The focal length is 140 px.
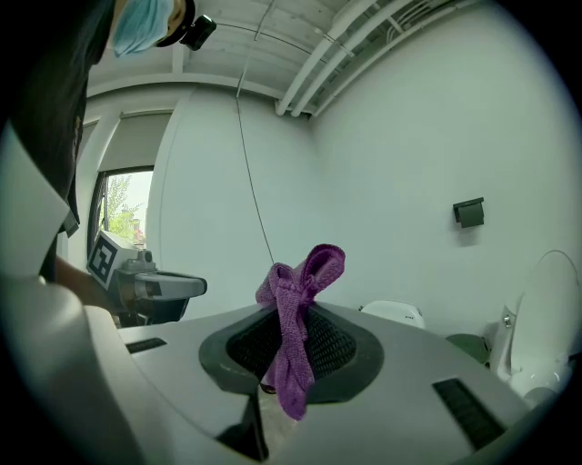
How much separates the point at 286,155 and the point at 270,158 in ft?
0.644

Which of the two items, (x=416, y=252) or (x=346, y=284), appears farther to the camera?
(x=346, y=284)

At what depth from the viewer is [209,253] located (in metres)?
0.827

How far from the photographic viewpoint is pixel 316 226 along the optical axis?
1299 mm

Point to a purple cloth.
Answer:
[301,272]

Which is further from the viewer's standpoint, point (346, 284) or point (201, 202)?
point (346, 284)

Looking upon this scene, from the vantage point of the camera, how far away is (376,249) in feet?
3.320

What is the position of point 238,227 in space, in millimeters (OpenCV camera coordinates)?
(-393, -46, 953)

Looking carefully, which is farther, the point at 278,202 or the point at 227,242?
the point at 278,202

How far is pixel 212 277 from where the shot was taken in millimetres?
810

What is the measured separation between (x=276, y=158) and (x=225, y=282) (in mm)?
1159

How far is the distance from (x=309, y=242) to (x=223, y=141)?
3.877 ft

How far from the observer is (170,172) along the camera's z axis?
748 millimetres

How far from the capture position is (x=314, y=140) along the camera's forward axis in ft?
5.008

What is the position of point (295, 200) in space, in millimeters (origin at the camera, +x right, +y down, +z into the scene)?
(19, -307, 1230)

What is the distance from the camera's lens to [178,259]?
0.721m

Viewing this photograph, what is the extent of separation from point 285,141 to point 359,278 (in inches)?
61.84

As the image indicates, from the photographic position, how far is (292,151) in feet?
4.331
